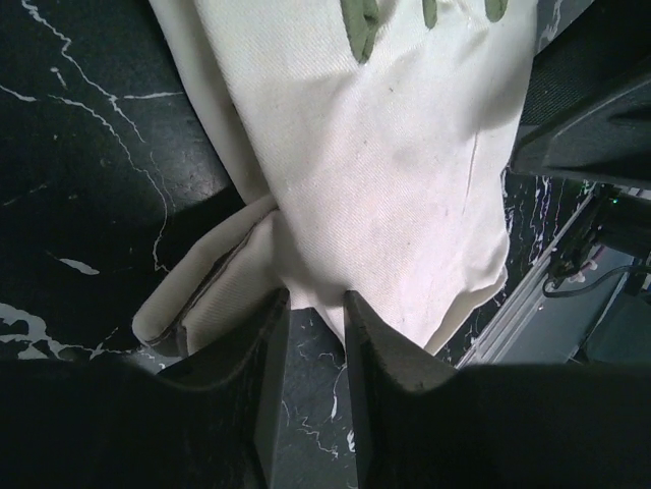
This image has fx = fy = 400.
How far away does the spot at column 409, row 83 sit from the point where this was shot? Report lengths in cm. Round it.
Approximately 14 centimeters.
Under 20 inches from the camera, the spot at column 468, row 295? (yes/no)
Yes.
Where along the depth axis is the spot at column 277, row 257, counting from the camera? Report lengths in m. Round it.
Approximately 0.13 meters.
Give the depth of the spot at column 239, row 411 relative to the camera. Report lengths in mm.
Approximately 63 millimeters.
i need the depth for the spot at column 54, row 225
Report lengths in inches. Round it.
Approximately 4 inches.
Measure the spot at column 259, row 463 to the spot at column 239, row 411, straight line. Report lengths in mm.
Approximately 27 millimeters.
